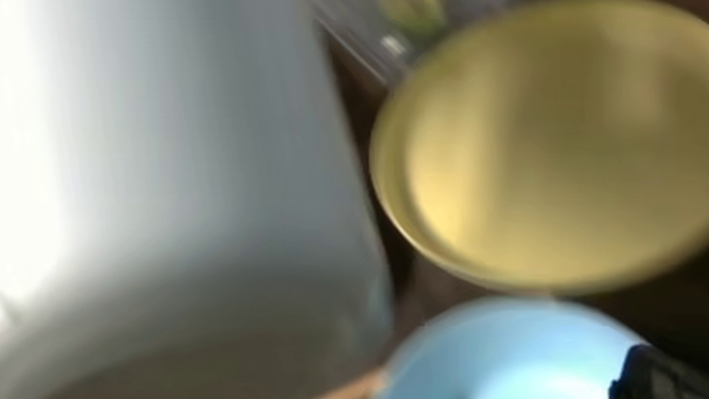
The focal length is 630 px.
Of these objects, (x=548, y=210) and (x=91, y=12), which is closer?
(x=91, y=12)

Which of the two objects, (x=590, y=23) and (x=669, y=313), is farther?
(x=590, y=23)

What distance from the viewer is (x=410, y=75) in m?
0.387

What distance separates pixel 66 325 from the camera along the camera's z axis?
67 millimetres

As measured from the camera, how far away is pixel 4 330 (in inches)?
2.59

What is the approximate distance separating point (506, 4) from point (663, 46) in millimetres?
115

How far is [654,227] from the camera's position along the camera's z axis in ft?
0.957

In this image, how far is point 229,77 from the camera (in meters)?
0.080

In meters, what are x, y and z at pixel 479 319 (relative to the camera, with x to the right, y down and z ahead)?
(0.049, 0.047, 0.254)

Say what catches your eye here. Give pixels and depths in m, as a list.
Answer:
- cup [112,123]: 0.072 m

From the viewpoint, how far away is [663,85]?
0.326 metres

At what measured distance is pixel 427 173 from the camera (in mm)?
364

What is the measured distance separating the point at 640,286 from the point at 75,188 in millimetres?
272

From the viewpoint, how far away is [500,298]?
0.309m

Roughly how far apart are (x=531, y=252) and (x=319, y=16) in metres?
0.271

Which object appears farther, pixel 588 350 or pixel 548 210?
pixel 548 210

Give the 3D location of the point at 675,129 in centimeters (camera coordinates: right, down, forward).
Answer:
(15.3, -3.4, 31.3)

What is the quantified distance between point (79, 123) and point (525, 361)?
234 millimetres
